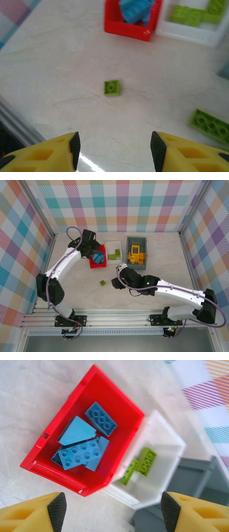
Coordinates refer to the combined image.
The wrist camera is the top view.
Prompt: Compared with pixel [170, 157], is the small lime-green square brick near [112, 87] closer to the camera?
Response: no

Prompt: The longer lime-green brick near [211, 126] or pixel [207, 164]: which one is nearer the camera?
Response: It looks like pixel [207, 164] is nearer.

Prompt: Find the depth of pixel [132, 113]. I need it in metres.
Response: Estimated at 0.294 metres.

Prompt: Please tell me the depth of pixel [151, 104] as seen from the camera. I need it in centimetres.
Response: Looks like 29.0 centimetres.

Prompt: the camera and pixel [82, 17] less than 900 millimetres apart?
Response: yes

